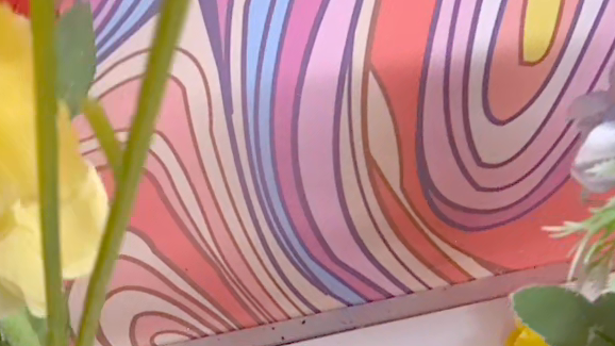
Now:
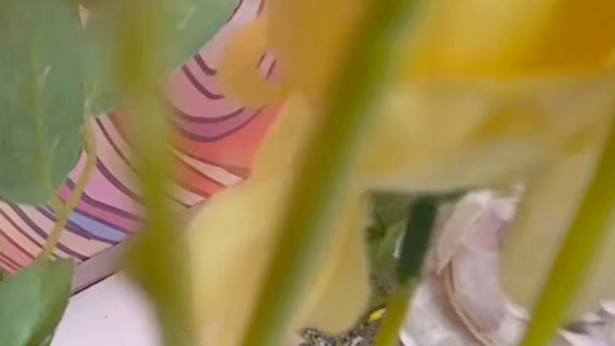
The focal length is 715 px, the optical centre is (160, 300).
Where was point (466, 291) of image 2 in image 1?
out of view
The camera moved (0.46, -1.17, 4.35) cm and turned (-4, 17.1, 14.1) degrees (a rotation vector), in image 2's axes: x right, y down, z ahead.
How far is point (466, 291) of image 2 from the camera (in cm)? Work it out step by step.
Match in image 1: out of view, so can't triangulate
Depth ≈ 16.7 cm
